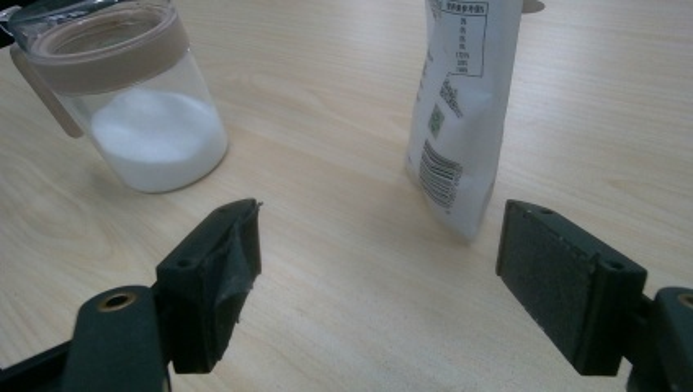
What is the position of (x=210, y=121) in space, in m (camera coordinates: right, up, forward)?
(-0.090, 0.049, 0.235)

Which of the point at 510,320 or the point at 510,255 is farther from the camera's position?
the point at 510,320

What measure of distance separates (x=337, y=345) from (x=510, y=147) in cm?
17.0

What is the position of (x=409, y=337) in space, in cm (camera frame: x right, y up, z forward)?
(2.8, -6.2, 15.4)

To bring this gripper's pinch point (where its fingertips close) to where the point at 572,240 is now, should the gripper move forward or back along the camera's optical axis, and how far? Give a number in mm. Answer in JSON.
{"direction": "back", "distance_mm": 39}

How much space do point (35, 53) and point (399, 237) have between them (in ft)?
0.687

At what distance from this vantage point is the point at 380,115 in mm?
276

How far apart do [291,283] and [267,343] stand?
1.23 inches

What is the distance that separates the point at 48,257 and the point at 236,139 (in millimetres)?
136

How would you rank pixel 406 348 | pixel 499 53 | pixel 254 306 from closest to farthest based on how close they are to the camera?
pixel 499 53, pixel 406 348, pixel 254 306

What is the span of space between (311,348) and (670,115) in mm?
289

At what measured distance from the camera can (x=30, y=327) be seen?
0.175m

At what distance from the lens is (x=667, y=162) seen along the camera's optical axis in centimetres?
21.5

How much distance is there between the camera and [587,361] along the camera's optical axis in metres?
0.070

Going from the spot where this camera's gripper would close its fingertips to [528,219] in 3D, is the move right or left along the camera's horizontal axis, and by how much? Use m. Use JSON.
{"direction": "right", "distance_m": 0.036}

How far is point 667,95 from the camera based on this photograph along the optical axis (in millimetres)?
265

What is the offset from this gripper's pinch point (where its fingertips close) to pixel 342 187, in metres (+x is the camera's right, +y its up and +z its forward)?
(-0.011, 0.012, 0.112)

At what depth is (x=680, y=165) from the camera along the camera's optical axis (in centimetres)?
21.3

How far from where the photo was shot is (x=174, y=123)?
0.696ft

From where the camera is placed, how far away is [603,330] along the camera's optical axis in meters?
0.067

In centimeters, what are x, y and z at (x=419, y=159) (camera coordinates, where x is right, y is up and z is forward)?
(3.8, 1.9, 18.7)

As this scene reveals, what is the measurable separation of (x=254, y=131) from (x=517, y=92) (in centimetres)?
21.1

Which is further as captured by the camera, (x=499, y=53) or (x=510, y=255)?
(x=499, y=53)

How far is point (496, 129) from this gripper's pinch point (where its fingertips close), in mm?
67

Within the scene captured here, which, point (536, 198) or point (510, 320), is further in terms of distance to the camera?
point (536, 198)

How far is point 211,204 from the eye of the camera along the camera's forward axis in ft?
0.734

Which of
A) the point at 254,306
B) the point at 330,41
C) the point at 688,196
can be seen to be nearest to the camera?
the point at 254,306
